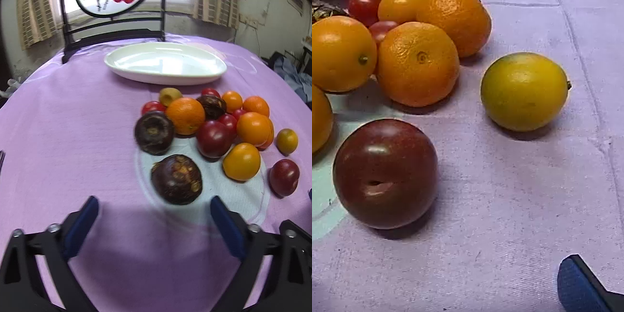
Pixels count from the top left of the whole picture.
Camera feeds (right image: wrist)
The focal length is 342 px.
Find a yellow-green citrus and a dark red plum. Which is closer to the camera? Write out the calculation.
Yellow-green citrus: pixel (523, 91), depth ~ 14.0 cm
Dark red plum: pixel (385, 172), depth ~ 11.6 cm
Comparison: 11.6 < 14.0
Answer: dark red plum
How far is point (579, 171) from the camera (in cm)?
14.2
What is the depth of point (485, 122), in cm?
16.6
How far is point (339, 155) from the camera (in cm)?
12.3
